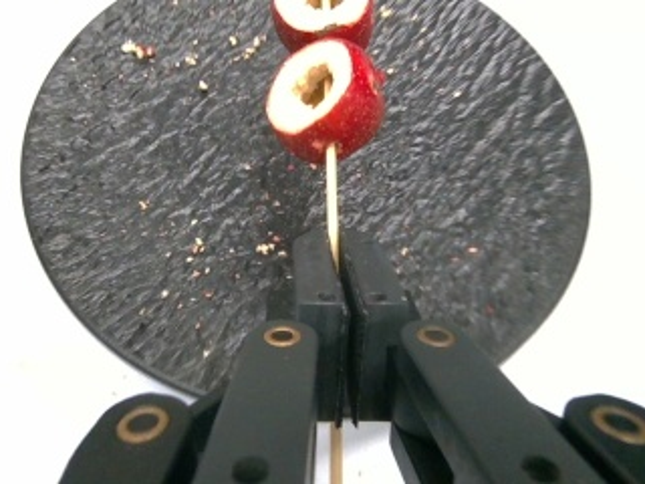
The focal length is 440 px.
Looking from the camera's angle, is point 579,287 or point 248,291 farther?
point 579,287

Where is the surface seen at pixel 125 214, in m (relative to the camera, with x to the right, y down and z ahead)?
(-0.069, -0.010, 0.148)

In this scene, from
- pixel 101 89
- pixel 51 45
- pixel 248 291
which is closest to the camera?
pixel 248 291

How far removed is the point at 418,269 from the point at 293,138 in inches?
2.69

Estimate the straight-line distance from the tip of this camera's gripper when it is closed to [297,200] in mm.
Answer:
56

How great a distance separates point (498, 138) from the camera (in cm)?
17.9

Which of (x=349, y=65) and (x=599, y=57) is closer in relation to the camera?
(x=349, y=65)

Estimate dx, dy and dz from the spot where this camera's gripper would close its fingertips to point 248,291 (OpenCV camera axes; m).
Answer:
(-0.025, 0.009, 0.030)

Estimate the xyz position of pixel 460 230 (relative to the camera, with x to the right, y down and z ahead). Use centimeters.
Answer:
(4.9, -0.4, 16.1)

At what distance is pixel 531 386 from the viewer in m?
0.154

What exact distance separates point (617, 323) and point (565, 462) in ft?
0.471

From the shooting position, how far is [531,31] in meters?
0.232

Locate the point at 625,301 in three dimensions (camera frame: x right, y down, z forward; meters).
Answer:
(0.113, 0.022, 0.172)

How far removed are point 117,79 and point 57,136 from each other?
36mm

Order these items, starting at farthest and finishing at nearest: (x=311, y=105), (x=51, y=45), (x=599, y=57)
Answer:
(x=599, y=57), (x=51, y=45), (x=311, y=105)

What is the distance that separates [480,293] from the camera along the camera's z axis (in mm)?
147

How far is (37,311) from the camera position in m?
0.146

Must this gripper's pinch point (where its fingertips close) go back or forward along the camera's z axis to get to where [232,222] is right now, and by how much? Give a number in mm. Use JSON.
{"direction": "forward", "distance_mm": 42}

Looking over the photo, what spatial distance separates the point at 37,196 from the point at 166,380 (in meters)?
0.078

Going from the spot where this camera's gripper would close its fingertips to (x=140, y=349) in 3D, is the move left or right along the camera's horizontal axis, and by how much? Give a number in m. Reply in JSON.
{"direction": "left", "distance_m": 0.054}

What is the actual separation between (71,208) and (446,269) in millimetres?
129

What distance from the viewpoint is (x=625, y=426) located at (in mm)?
60

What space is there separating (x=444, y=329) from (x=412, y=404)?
1.3cm

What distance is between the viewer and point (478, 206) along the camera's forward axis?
0.166 m

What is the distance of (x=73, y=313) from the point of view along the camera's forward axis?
0.124 meters

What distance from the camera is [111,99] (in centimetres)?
16.6

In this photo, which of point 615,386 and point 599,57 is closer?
point 615,386
